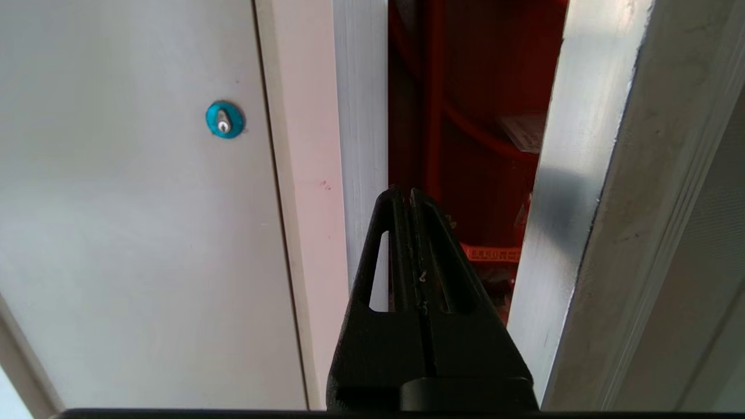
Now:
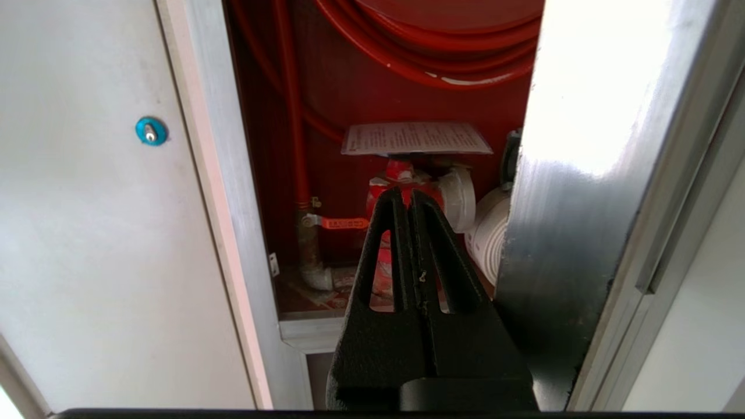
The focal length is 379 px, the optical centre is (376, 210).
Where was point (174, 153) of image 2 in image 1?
[250, 148]
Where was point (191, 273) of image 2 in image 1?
[256, 298]
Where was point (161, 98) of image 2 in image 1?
[241, 76]
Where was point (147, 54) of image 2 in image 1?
[229, 17]
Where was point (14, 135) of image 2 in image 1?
[64, 120]
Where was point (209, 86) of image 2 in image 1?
[349, 29]
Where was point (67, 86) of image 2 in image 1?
[128, 58]
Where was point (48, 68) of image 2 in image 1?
[107, 35]
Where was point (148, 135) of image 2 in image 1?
[220, 124]
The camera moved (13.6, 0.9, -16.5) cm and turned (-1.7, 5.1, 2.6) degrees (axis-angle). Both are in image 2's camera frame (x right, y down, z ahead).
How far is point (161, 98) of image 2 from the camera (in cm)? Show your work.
Same point in image 1: (241, 76)
Lens distortion: small
Without the rotation = (241, 76) rotated by (1.7, -5.1, -2.6) degrees = (193, 65)
Parallax in y = 65 − 98 = -33 px
Pixels from centre = 65 − 210 = -145 px
Depth = (focal length × move down − pixels from centre × move ahead) / parallax = (379 × 0.9 − (-145) × (-16.5)) / (-33) = (341.1 − 2392.5) / (-33) = -2051.4 / (-33) = 62.2 cm
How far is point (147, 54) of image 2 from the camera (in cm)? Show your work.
Same point in image 1: (229, 17)
Lens distortion: small
Without the rotation = (229, 17) rotated by (1.7, -5.1, -2.6) degrees = (176, 2)
Parallax in y = 2 − 54 = -52 px
Pixels from centre = 2 − 210 = -208 px
Depth = (focal length × move down − pixels from centre × move ahead) / parallax = (379 × 0.9 − (-208) × (-16.5)) / (-52) = (341.1 − 3432) / (-52) = -3090.9 / (-52) = 59.4 cm
